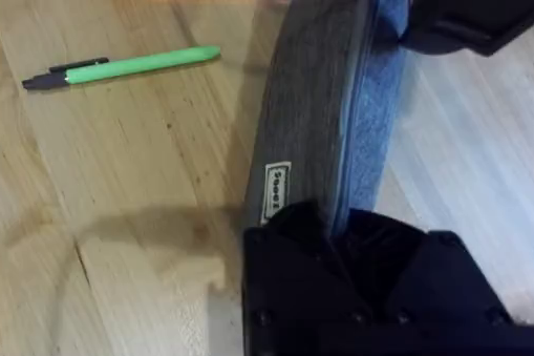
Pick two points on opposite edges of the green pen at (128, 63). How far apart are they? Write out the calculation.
Actual span ≈ 14.8 cm
Endpoints: (22, 83), (218, 47)
Span in the image = √((218 − 22)² + (83 − 47)²) = 199 px
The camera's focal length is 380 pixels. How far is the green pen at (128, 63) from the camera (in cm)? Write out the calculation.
Distance = focal length × actual span ÷ span in the image = 380 × 14.8 ÷ 199 = 28.3 cm
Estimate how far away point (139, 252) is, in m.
0.27
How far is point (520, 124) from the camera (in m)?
0.28
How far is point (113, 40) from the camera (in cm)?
29.4
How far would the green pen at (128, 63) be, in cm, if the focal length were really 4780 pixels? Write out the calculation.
Distance = focal length × actual span ÷ span in the image = 4780 × 14.8 ÷ 199 = 355.5 cm
